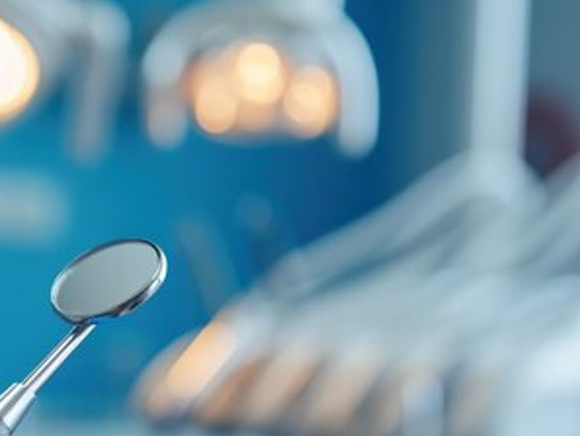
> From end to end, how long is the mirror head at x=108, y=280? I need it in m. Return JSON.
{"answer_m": 0.023}
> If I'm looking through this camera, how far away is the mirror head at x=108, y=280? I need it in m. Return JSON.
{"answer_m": 0.445}
